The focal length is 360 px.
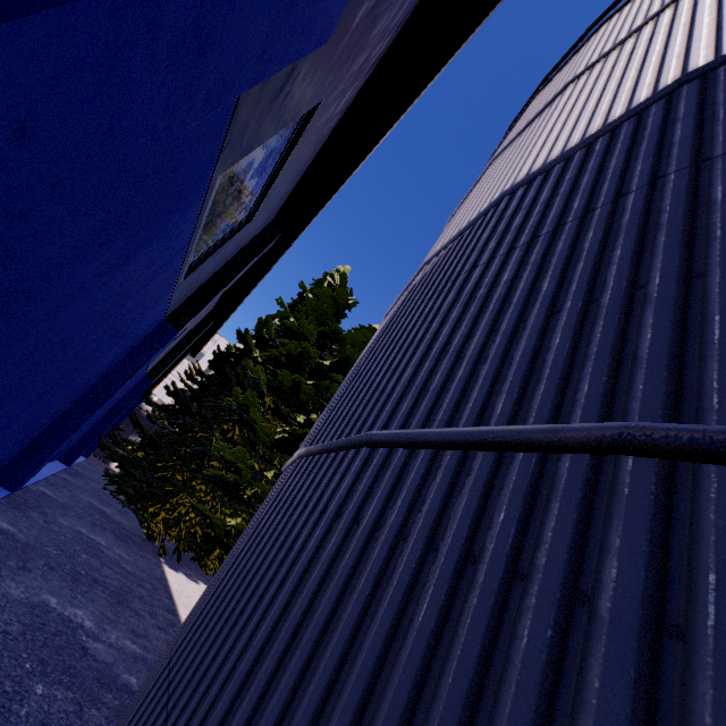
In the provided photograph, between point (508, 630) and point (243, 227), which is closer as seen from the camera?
point (508, 630)

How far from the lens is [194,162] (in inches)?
155

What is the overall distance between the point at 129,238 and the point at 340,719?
4.63 meters

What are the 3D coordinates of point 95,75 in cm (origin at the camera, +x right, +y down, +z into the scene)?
(-97, -104, 132)

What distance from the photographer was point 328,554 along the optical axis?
186 cm

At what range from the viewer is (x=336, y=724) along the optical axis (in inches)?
47.6

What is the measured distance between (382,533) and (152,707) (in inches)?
84.9

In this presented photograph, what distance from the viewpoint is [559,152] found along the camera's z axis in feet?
11.7

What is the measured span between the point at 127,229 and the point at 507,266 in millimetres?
3821

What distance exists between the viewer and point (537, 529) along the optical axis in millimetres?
1175

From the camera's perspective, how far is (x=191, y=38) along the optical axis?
5.14 feet

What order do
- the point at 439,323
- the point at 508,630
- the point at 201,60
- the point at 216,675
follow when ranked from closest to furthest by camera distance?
1. the point at 508,630
2. the point at 201,60
3. the point at 216,675
4. the point at 439,323

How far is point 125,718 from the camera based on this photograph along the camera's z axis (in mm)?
2875

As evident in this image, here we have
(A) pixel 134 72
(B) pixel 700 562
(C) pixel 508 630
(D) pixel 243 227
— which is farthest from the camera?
(D) pixel 243 227

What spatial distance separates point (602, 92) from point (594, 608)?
16.5 ft

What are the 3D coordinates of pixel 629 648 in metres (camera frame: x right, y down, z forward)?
(0.62, 0.66, 0.84)

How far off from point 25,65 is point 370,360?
10.4 feet

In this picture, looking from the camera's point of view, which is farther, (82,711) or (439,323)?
(82,711)

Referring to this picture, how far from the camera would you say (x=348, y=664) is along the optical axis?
1332 millimetres

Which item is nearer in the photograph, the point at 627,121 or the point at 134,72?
the point at 134,72

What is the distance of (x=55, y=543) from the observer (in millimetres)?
6777

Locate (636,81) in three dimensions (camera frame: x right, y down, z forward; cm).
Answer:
(255, -263, 338)

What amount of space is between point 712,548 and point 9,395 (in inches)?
267
